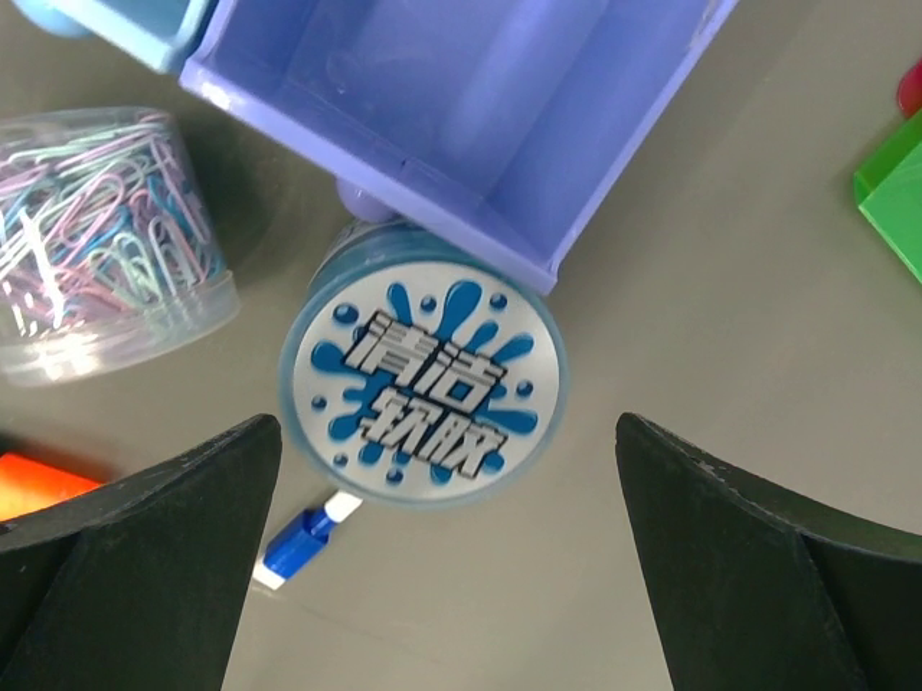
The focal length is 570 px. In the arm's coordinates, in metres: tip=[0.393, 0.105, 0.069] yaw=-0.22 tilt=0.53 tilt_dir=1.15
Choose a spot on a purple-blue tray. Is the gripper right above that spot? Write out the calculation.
Purple-blue tray: pixel (461, 101)
Going straight down, the gripper lands at: (446, 426)
Offset right in the picture ≈ 0.008 m
Offset up in the picture ≈ 0.082 m
Picture right, in the arm's axes = (cos(yaw), sin(yaw)) = (cos(-0.22), sin(-0.22)) = (0.976, -0.218)
Picture up, in the arm's axes = (-sin(yaw), cos(yaw)) = (0.218, 0.976)
Move = offset right * picture right + offset up * picture up = 0.008 * (0.976, -0.218) + 0.082 * (0.218, 0.976) = (0.026, 0.078) m
Target = tip + move = (0.393, 0.105) + (0.026, 0.078) = (0.419, 0.183) m
Length of the move = sqrt(0.026^2 + 0.078^2) = 0.082 m
Lined up (within 0.02 m)? 0.082 >= 0.02, so no
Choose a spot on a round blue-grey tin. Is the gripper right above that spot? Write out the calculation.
Round blue-grey tin: pixel (421, 377)
Going straight down, the gripper lands at: (446, 426)
Offset right in the picture ≈ -0.007 m
Offset up in the picture ≈ 0.022 m
Picture right, in the arm's axes = (cos(yaw), sin(yaw)) = (cos(-0.22), sin(-0.22)) = (0.976, -0.218)
Picture up, in the arm's axes = (-sin(yaw), cos(yaw)) = (0.218, 0.976)
Move = offset right * picture right + offset up * picture up = -0.007 * (0.976, -0.218) + 0.022 * (0.218, 0.976) = (-0.002, 0.023) m
Target = tip + move = (0.393, 0.105) + (-0.002, 0.023) = (0.391, 0.128) m
Length of the move = sqrt((-0.002)^2 + 0.023^2) = 0.023 m
Lined up (within 0.02 m)? 0.023 >= 0.02, so no
